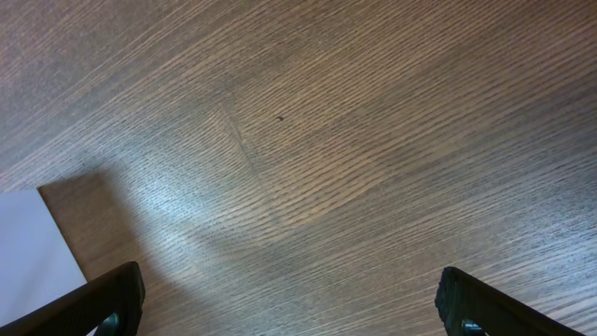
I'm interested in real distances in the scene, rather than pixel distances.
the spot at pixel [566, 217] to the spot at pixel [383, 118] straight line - 124 mm.
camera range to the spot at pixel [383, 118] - 191 mm.
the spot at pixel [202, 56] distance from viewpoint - 205 mm.
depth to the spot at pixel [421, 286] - 198 mm.
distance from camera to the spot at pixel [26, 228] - 214 mm.
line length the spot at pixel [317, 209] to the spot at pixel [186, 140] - 104 mm.
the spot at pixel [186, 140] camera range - 213 mm.
